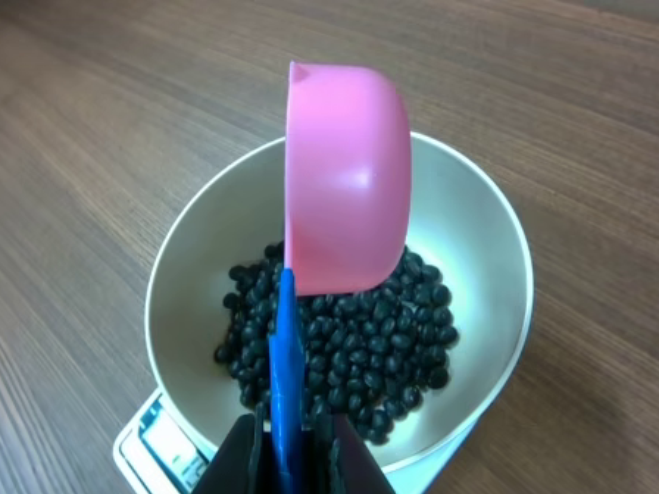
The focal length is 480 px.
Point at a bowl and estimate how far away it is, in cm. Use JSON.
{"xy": [467, 237], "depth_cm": 23.2}
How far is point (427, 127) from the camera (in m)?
0.356
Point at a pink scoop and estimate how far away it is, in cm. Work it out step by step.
Location: (349, 156)
Endpoints: (286, 179), (411, 179)
Size in pixels = 411 - 286 = 125 px
Actual size ≈ 3.4 cm
Depth = focal length · actual size / size in pixels = 480 · 3.4 / 125 = 13.1 cm
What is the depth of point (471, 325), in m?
0.233
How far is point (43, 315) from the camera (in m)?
0.376
